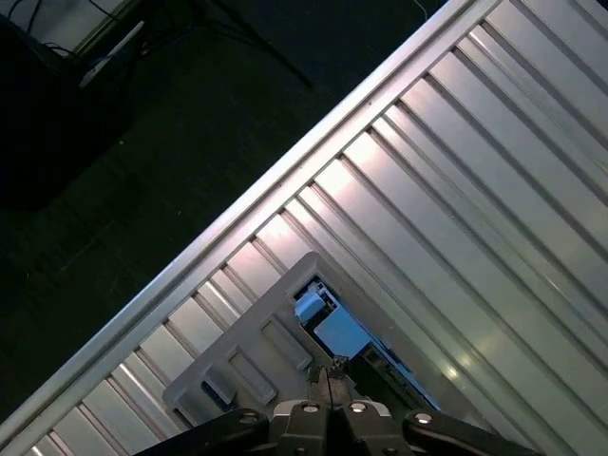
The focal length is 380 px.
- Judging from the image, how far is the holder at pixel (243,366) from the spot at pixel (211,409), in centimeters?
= 5.1
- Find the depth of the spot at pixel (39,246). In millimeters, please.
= 1192
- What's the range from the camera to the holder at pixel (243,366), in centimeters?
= 35.1
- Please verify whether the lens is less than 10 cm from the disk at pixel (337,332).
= No.
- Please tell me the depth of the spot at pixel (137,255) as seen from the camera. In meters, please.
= 1.185
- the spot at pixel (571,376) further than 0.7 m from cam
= No.
